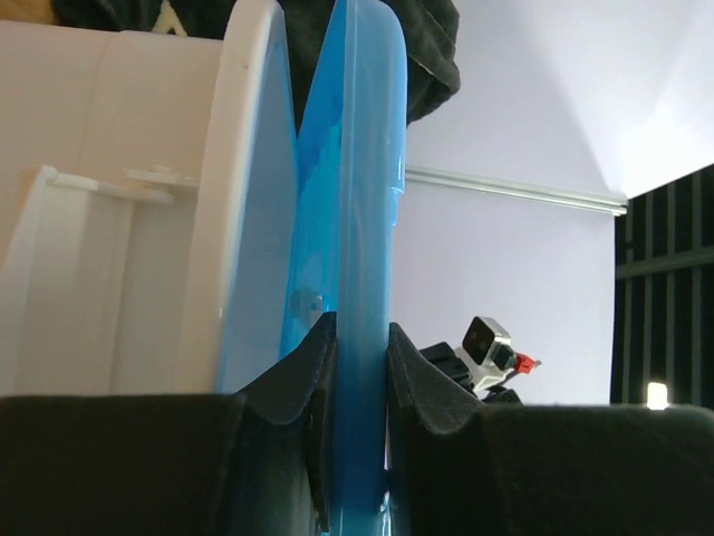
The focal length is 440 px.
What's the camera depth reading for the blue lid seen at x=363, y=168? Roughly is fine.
0.12 m.
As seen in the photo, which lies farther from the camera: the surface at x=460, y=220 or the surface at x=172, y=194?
The surface at x=460, y=220.
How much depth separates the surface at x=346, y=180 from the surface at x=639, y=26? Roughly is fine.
0.39 m.
